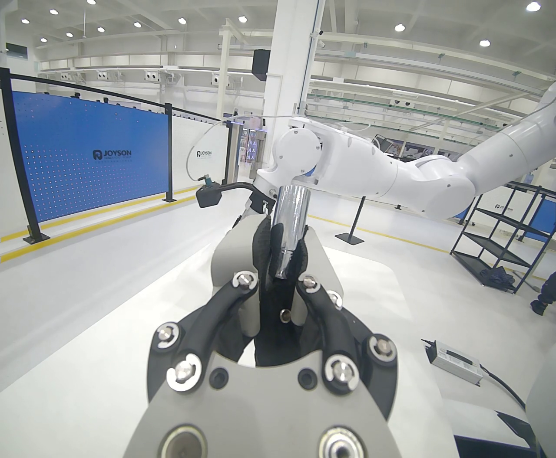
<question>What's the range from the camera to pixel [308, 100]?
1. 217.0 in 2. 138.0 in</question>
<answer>1. 217.0 in</answer>
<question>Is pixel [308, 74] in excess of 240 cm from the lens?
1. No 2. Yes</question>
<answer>2. Yes</answer>
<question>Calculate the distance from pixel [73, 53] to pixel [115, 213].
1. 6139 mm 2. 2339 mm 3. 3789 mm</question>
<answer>1. 6139 mm</answer>
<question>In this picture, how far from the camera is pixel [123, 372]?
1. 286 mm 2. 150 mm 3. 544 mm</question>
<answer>1. 286 mm</answer>
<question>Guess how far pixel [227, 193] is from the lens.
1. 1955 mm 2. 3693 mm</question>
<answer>2. 3693 mm</answer>
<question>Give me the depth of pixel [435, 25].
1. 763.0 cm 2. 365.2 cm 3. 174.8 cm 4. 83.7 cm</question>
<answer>2. 365.2 cm</answer>
